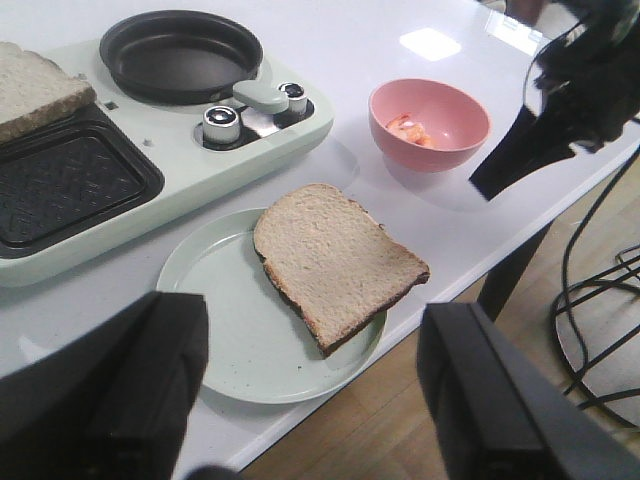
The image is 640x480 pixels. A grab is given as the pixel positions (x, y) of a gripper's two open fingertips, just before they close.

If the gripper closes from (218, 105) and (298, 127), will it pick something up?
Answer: Yes

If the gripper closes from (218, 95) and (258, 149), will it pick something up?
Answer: No

